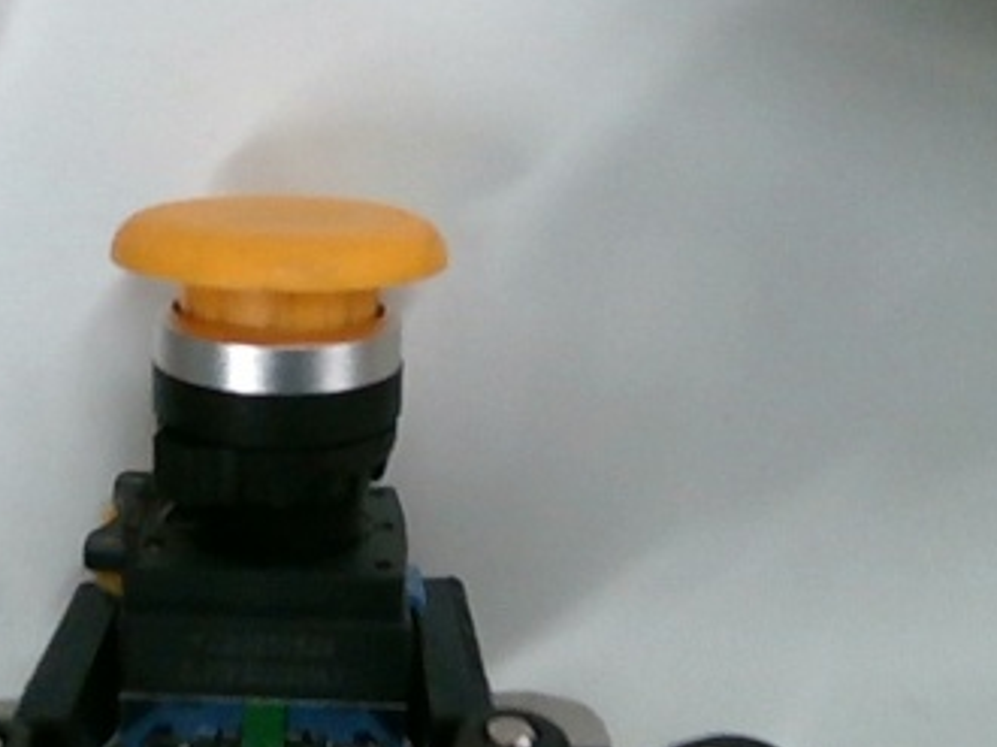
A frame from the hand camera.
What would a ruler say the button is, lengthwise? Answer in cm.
4.5 cm.
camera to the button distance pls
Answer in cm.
16.4 cm.
